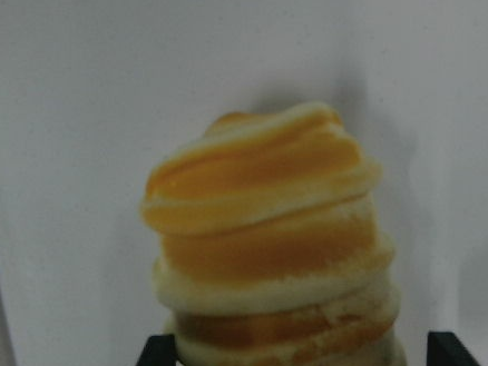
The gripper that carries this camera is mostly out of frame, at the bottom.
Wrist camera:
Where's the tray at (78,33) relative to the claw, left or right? Left
